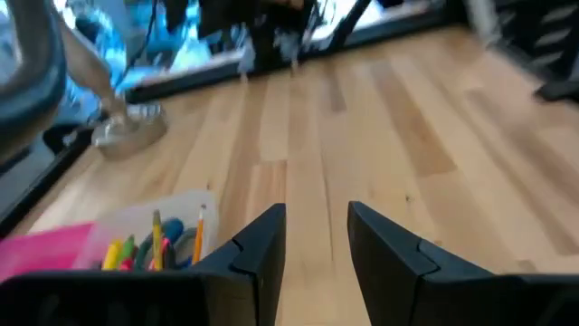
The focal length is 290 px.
**Let me know the depth of point 356,183.**
approximately 310 millimetres

**point 258,140 further from lens than point 495,249
Yes or no?**
yes

**How much more distant from the viewpoint is point 443,57 than point 305,176?**
approximately 128 millimetres

**Based on this photo, what's the distance between point 415,87 and point 305,176?**
approximately 221 millimetres

**Where along the depth axis is point 415,87, counting from the camera?**
approximately 421 millimetres

